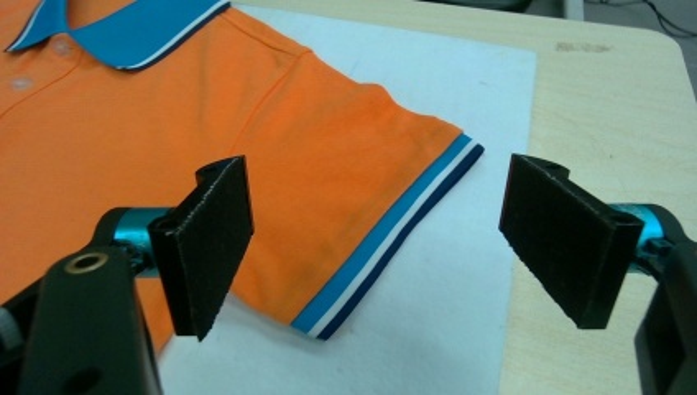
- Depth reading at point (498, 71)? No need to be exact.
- 0.25 m
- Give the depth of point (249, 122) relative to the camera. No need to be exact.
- 0.23 m
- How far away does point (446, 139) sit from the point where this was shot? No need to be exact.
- 0.21 m
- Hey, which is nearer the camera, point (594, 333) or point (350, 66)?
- point (594, 333)
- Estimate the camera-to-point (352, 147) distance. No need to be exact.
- 0.21 m
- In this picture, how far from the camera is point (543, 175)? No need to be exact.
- 0.09 m
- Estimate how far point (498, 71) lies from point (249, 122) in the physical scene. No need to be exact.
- 0.18 m
